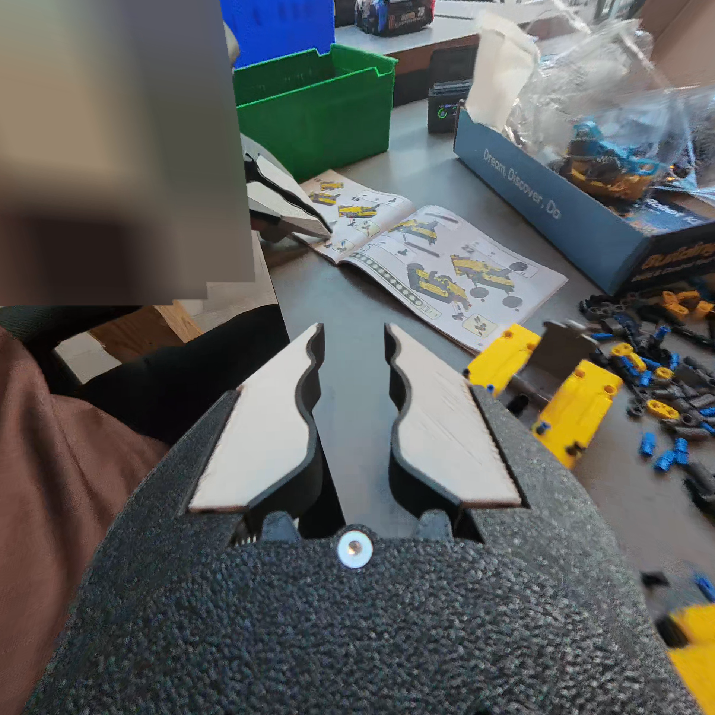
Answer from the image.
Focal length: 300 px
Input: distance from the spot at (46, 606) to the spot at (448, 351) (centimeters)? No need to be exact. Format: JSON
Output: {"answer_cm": 29}
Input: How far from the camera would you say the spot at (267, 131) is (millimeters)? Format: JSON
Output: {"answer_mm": 383}
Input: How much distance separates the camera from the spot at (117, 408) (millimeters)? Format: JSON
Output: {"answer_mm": 362}
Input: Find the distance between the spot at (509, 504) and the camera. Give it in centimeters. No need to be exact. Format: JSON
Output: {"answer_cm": 6}
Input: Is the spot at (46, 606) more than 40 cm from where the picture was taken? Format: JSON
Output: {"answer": false}
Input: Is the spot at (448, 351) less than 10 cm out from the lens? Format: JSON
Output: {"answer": false}
